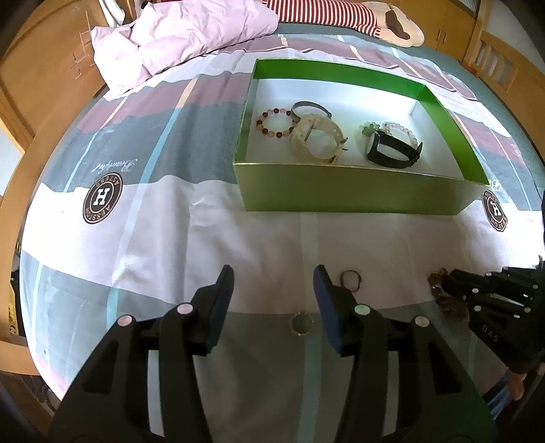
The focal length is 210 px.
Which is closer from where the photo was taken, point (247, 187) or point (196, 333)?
point (196, 333)

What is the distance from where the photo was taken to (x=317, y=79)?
0.254 meters

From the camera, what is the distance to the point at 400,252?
0.596ft

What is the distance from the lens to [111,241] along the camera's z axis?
7.48 inches

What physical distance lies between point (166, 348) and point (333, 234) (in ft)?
0.561

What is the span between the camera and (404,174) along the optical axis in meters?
0.140

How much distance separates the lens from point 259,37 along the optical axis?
46.3cm

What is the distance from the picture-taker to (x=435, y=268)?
0.562 feet

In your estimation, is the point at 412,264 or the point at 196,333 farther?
the point at 412,264

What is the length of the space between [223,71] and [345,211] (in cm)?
37.5

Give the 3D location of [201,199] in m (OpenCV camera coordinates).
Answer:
(-0.074, -0.018, 0.211)

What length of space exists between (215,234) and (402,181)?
17.5 cm

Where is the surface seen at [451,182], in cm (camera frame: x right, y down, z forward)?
(16.5, -3.2, 14.0)

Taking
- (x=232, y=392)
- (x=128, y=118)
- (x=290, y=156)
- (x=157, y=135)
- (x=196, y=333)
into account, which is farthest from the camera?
(x=128, y=118)

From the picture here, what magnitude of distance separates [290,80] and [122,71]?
406 millimetres

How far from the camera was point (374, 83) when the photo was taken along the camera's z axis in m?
0.245

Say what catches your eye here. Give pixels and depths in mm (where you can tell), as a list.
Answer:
- thin ring [349,279]
- green box [354,194]: 170 mm
- red bead bracelet [276,123]
- striped plush toy [340,17]
- black watch [391,150]: 241 mm
- small sparkly ring [301,323]

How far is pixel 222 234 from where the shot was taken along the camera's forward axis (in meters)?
0.193
